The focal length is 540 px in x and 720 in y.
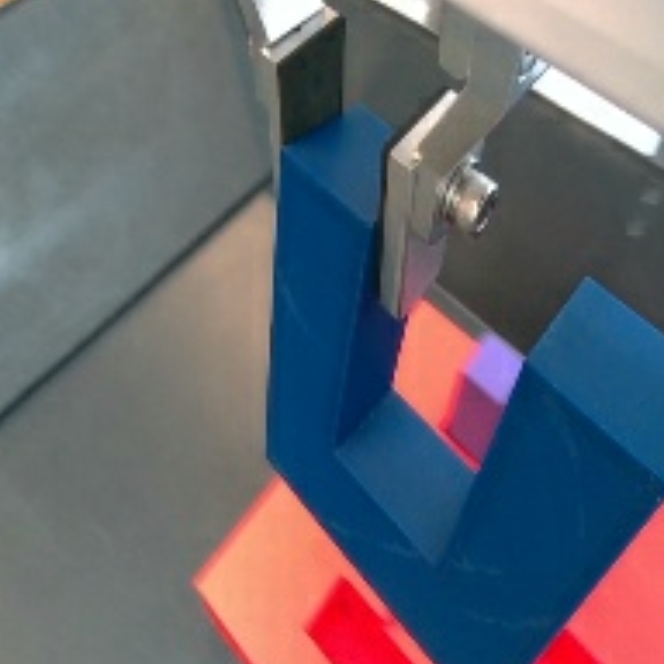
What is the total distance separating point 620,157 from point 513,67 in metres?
0.321

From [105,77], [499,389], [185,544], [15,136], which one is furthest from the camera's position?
[105,77]

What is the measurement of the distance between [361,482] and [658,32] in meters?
0.125

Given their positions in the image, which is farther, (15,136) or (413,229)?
(15,136)

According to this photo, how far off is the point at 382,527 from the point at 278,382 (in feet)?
0.158

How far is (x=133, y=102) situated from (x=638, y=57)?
50.6 centimetres

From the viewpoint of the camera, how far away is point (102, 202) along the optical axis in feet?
1.571

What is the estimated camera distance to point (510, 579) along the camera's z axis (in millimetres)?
136

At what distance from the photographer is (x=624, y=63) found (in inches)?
2.58

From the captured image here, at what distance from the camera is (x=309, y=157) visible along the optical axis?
13.6 cm

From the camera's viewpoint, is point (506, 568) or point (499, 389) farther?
point (499, 389)

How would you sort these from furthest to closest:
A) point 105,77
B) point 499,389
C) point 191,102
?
point 191,102
point 105,77
point 499,389

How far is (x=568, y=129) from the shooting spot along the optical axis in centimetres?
38.7

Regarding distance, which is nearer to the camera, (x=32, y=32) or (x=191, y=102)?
(x=32, y=32)

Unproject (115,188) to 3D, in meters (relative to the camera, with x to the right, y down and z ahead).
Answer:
(-0.196, -0.097, 0.486)

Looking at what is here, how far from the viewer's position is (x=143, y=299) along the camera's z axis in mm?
494

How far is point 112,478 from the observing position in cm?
41.0

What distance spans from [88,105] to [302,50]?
1.385 ft

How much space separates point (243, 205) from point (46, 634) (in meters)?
0.334

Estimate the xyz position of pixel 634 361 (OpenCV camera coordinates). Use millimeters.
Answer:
(61, 5, 109)

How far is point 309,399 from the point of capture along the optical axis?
0.554 ft

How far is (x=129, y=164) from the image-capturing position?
1.620 feet

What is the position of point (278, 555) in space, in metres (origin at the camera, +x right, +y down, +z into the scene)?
(-0.033, 0.103, 0.329)
